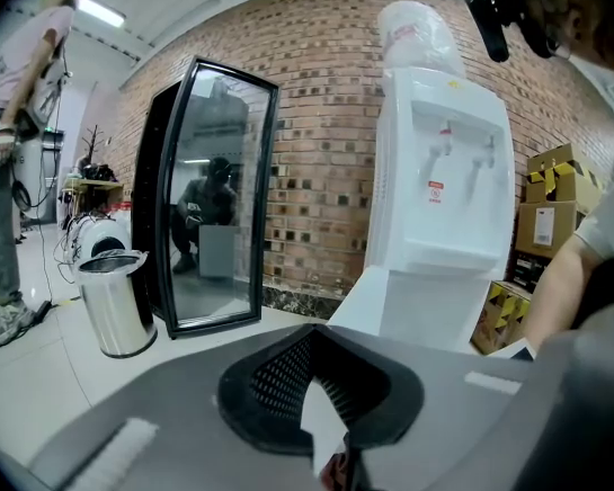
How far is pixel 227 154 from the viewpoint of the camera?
1.765 feet

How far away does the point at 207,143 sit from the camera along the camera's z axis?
48.6cm

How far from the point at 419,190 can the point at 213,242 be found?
643mm

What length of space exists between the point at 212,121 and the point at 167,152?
7.81 inches

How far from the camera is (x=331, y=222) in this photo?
2.406 ft

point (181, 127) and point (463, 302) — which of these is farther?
point (181, 127)

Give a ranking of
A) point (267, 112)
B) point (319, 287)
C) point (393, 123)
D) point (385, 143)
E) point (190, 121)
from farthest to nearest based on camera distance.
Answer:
1. point (319, 287)
2. point (267, 112)
3. point (190, 121)
4. point (385, 143)
5. point (393, 123)

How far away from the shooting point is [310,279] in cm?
79.7

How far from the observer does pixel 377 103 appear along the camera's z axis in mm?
594

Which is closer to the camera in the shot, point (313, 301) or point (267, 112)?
point (267, 112)

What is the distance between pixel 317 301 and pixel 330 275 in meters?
0.144

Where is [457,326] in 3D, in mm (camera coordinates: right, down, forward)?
(381, 209, 322)

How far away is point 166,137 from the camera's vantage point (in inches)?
14.98

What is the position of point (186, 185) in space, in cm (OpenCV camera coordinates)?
(-40.0, -19.7, 47.6)

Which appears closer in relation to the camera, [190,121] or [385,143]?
[385,143]

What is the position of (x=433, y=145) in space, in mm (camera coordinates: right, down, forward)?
(263, -207, 271)

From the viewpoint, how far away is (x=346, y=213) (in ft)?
2.333

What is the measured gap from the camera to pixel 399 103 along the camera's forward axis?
0.249 metres

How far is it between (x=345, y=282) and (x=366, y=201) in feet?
1.220

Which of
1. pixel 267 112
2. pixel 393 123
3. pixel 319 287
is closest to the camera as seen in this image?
pixel 393 123

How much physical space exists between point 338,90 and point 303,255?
819mm

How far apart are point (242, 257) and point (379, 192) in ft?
1.778

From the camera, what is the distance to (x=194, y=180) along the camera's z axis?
1.610 feet
